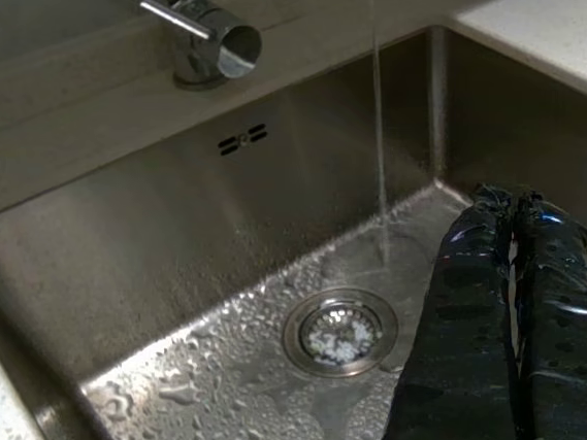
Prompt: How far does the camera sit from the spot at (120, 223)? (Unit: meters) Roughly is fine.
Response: The depth is 0.62 m.

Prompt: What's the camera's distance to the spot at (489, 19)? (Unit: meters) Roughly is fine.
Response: 0.69 m, roughly.

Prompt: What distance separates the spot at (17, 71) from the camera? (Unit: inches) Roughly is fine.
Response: That's 25 in.

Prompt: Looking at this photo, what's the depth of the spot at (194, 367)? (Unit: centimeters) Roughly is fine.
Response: Maybe 67 cm.

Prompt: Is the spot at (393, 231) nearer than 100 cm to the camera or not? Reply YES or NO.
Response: YES

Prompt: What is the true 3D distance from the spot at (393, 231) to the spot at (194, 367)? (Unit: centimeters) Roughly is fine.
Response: The distance is about 26 cm.

